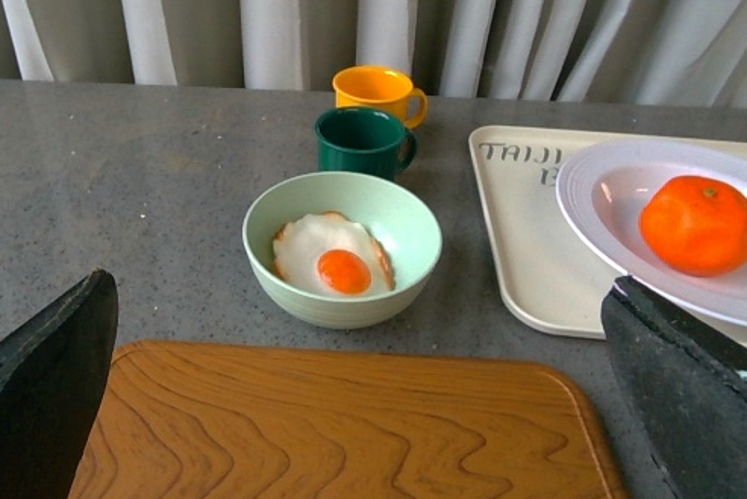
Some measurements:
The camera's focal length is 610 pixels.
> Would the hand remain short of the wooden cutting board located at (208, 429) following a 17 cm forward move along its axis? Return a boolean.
False
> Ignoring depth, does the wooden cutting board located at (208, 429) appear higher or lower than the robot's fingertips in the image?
Lower
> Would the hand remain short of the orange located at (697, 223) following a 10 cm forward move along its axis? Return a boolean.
True
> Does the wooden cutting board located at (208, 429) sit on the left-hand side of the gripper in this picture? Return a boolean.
True
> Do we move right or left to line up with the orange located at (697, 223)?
right
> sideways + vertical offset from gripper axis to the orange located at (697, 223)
26.5 cm right and 17.2 cm down
